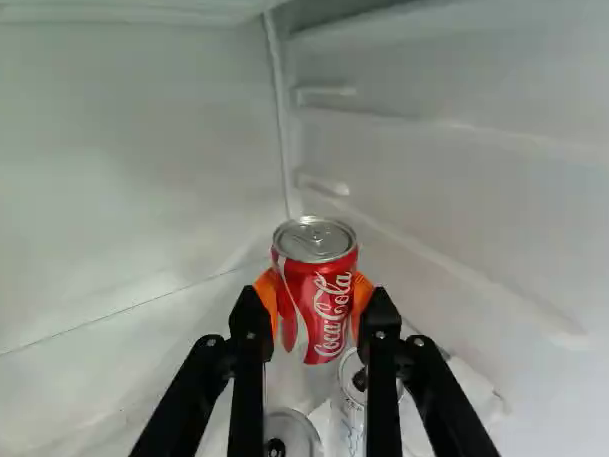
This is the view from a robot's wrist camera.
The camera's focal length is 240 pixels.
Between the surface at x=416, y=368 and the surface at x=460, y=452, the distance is 36mm.
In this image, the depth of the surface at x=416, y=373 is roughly 109mm.
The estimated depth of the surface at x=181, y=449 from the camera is 87mm.
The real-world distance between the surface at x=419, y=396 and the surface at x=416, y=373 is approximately 11mm.
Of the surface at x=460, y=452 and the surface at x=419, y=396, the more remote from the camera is the surface at x=419, y=396.
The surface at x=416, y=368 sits 109mm from the camera.
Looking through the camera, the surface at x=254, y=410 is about 90mm away.
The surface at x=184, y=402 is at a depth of 94mm.
